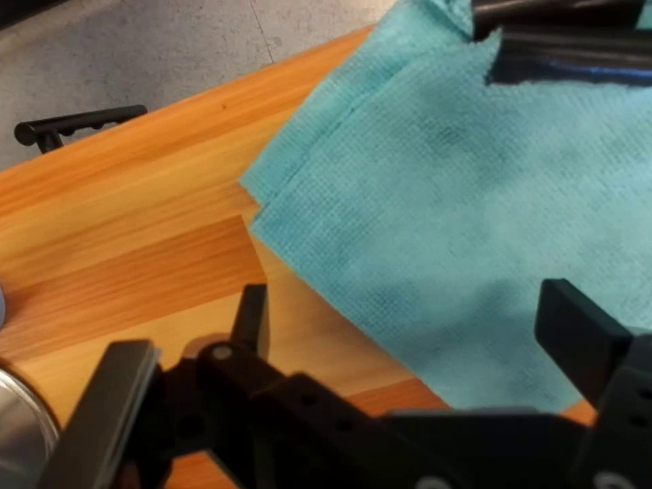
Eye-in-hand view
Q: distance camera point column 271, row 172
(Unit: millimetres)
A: roughly 179 mm
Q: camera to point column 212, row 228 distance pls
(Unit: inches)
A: roughly 7.7 in
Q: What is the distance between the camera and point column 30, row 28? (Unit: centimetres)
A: roughly 73.3 cm
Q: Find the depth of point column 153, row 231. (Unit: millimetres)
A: roughly 199 mm
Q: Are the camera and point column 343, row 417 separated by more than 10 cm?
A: no
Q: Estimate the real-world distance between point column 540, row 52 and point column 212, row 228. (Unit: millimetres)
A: roughly 129 mm
